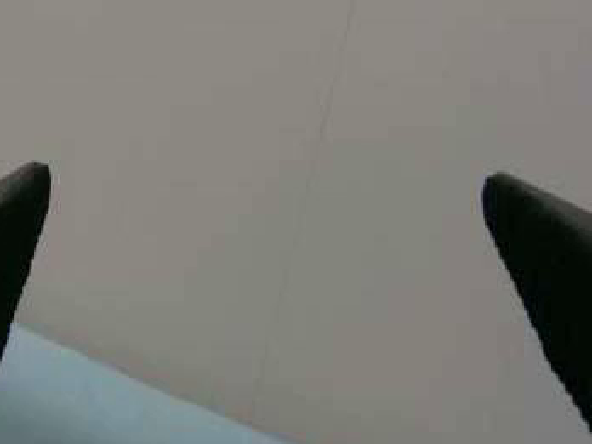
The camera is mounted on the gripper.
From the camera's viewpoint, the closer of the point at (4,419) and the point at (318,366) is the point at (4,419).
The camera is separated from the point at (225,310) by 636 millimetres.
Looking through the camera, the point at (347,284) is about 643 millimetres away.
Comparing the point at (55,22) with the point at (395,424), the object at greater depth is the point at (395,424).
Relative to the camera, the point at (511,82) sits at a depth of 613 millimetres.
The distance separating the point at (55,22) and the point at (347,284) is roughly 396 millimetres.
